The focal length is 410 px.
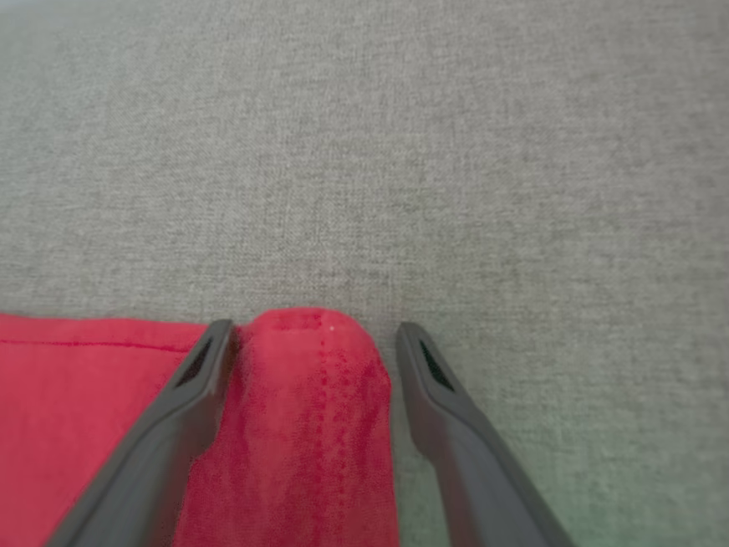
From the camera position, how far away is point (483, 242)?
0.344ft

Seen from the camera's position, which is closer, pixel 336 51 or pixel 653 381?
pixel 653 381

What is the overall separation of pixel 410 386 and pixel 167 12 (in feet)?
0.585

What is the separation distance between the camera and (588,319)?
0.315ft

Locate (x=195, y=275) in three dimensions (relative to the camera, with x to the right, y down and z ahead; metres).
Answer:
(-0.047, 0.001, 0.110)

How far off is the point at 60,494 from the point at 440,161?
0.409ft

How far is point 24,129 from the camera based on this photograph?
0.144 meters

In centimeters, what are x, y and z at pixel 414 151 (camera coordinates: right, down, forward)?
(1.4, -3.4, 11.7)

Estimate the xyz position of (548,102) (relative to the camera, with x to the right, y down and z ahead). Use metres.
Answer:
(0.051, -0.047, 0.118)

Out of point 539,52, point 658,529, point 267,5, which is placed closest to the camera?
point 658,529

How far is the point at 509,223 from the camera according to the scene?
106 millimetres

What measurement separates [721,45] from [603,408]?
0.109m

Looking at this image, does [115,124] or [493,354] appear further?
[115,124]

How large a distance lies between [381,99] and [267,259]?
0.060m

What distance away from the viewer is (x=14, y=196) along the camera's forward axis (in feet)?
0.428

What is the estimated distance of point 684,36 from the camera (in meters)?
0.123

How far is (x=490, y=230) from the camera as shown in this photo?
0.347 feet

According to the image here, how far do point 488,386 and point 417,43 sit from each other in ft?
0.350

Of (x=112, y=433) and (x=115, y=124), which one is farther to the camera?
(x=115, y=124)

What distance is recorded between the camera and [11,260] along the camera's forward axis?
0.120 metres

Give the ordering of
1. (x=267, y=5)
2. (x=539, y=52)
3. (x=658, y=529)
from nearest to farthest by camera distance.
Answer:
(x=658, y=529)
(x=539, y=52)
(x=267, y=5)

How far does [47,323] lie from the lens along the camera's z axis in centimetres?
10.5

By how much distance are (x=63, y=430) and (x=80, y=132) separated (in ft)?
0.347
